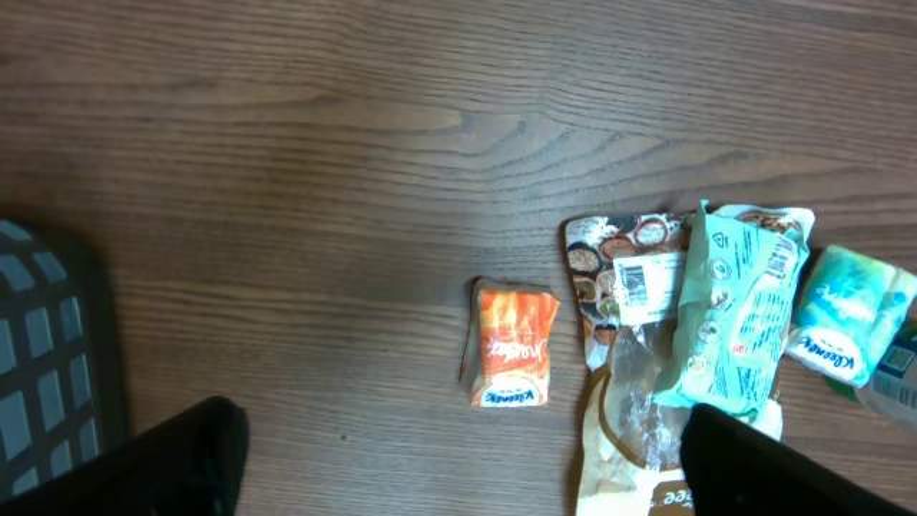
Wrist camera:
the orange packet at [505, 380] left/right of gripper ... Right.
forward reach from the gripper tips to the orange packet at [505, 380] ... 14.6 cm.
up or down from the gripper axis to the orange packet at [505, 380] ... Down.
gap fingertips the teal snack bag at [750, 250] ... 23.8 cm.
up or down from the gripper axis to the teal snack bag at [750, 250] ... Down.
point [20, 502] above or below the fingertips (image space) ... Below.
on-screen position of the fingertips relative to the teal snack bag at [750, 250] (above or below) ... Below.
